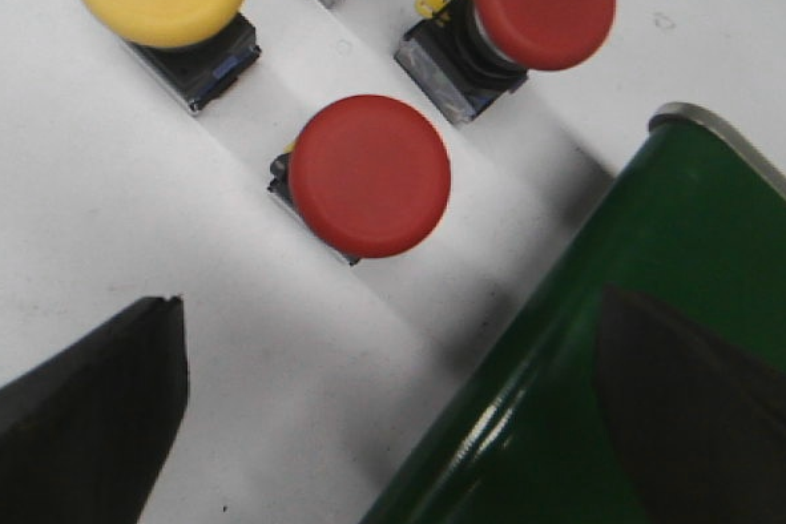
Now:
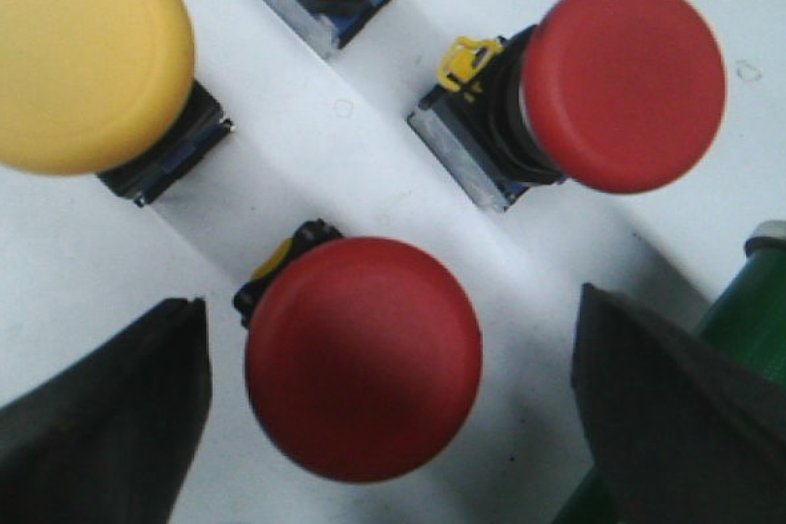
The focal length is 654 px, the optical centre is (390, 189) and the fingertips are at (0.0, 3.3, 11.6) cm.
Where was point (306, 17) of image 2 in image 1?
out of view
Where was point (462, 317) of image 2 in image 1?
[436, 149]
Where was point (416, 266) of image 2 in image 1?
[404, 112]
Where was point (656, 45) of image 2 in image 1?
out of view
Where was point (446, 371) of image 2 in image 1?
[424, 184]
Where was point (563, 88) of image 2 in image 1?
out of view
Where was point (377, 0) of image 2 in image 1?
out of view
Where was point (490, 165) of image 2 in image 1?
[458, 78]
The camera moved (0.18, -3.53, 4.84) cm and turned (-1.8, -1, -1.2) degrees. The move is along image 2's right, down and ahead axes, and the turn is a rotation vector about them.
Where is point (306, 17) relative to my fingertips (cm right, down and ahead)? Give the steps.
Match in image 1: out of view, so can't triangulate
Depth ~ 16.3 cm
Right of the camera = (x - centre x) * depth / focal length = (306 - 390) * 16.3 / 654 = -2.1 cm
Down from the camera = (y - centre y) * depth / focal length = (17 - 189) * 16.3 / 654 = -4.3 cm
Offset = (right, down, depth) - fingertips = (-2.1, -4.3, 16.3) - (0.0, 3.3, 11.6) = (-2.1, -7.6, 4.7) cm
Would the fingertips close on that exact spot? no
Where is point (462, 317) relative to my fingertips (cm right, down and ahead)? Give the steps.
Match in image 1: (436, 149)
Lens distortion: small
Without the rotation = (436, 149) rotated by (1.8, 1, 1.2) degrees = (449, 129)
Parallax in y = 129 - 317 = -188 px
Pixels from centre = 129 - 189 = -60 px
Depth = (focal length * move down - pixels from centre * move ahead) / parallax = (654 * (-3.53) - (-60) * 4.84) / (-188) = (-2308.62 - (-290.4)) / (-188) = -2018.22 / (-188) = 10.7 cm
Right of the camera = (x - centre x) * depth / focal length = (462 - 390) * 10.7 / 654 = 1.2 cm
Down from the camera = (y - centre y) * depth / focal length = (317 - 189) * 10.7 / 654 = 2.1 cm
Offset = (right, down, depth) - fingertips = (1.2, 2.1, 10.7) - (0.0, 3.3, 11.6) = (1.2, -1.2, -0.9) cm
Would the fingertips close on that exact spot? maybe
